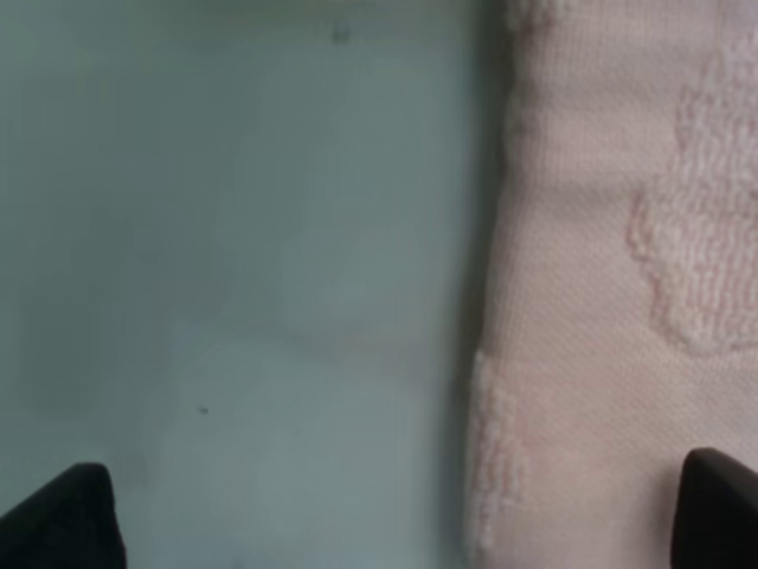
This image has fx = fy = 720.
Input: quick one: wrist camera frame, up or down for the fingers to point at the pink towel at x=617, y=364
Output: Up.
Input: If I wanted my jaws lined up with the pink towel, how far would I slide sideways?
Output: Right by 36 millimeters.
